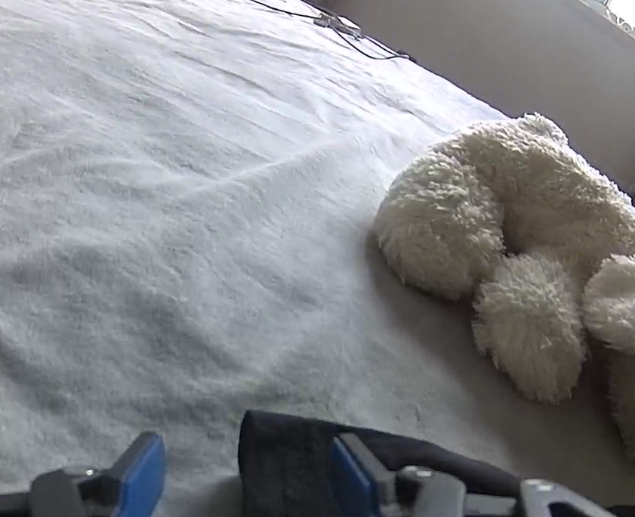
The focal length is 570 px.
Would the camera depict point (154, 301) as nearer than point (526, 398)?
Yes

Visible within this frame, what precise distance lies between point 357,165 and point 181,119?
5.45 inches

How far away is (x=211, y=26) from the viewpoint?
0.67 meters

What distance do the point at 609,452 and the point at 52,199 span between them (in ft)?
1.03

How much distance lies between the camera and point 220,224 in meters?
0.27

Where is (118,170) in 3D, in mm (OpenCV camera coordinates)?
(-99, -46, 271)

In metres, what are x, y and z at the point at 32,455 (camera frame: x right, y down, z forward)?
(-0.076, 0.052, 0.131)

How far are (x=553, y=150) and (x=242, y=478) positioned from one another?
12.48 inches

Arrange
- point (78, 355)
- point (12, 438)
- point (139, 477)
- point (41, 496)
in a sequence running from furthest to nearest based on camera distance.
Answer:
1. point (78, 355)
2. point (12, 438)
3. point (139, 477)
4. point (41, 496)

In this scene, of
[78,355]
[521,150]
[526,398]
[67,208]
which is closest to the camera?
[78,355]

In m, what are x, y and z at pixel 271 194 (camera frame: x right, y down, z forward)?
(-0.026, -0.036, 0.318)

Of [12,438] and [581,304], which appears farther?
[581,304]

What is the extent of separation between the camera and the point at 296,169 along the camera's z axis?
0.36m

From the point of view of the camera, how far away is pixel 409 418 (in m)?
0.22

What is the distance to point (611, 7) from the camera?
6.546 ft

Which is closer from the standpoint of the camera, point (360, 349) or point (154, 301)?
point (154, 301)

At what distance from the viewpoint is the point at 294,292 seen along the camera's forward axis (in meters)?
0.25

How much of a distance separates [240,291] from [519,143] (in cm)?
24.1

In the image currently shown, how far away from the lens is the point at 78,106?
12.49 inches

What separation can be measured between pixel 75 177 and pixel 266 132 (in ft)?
0.59

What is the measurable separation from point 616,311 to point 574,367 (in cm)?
3.7

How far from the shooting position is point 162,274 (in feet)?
0.72

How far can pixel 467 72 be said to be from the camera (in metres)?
2.15
